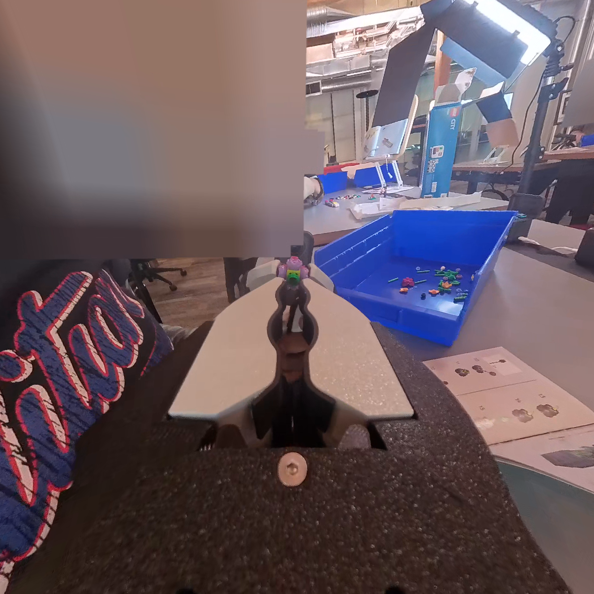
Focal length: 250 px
3D dist pixel (444, 232) to pixel (86, 374): 573 millimeters.
measured distance pixel (565, 264) to pixel (127, 305): 667 millimeters.
pixel (86, 374) depth value: 172 millimeters.
pixel (232, 344) to pixel (25, 407) dist: 148 millimeters.
pixel (377, 136) depth value: 1200 millimeters.
pixel (25, 407) range from camera: 140 millimeters.
pixel (444, 232) depth from viewpoint: 494 millimeters.
